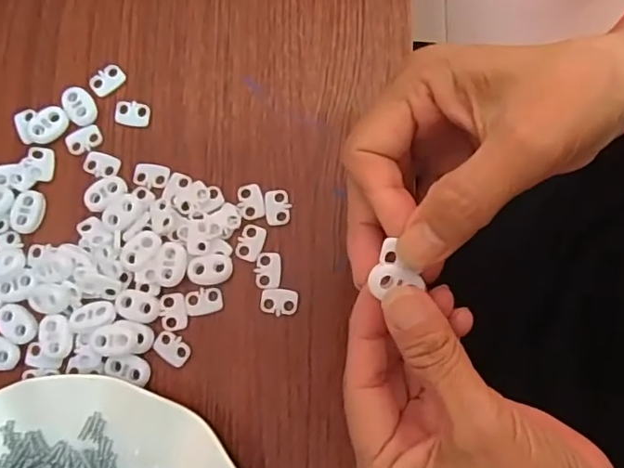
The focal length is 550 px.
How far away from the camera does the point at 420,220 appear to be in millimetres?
199

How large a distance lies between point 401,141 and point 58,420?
0.204 meters

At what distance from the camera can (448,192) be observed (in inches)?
7.44

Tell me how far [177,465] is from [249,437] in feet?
0.115

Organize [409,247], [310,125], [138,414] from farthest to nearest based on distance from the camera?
[310,125] → [138,414] → [409,247]

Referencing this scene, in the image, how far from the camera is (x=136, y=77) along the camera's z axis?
316 mm

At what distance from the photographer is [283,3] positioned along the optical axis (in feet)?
1.040

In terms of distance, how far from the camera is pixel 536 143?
0.183 m

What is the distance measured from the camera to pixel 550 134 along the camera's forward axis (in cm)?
18.3

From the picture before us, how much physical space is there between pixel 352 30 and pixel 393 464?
229mm

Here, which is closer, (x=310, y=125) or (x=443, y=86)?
(x=443, y=86)

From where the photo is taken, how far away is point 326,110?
301 millimetres

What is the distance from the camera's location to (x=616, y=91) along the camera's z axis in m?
0.193

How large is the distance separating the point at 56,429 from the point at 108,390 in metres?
0.031

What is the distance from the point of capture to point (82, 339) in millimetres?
285

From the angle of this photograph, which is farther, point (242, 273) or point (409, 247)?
point (242, 273)

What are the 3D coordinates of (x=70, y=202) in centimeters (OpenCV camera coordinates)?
(-12.9, -1.7, 30.3)

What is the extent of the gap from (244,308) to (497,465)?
0.487ft

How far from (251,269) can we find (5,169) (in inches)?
5.62

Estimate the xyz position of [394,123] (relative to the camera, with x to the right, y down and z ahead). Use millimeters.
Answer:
(32, -43, 209)

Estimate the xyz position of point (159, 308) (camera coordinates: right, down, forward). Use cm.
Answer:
(-7.7, 3.8, 28.5)

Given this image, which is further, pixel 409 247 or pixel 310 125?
pixel 310 125

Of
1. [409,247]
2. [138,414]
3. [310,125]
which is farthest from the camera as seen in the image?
[310,125]
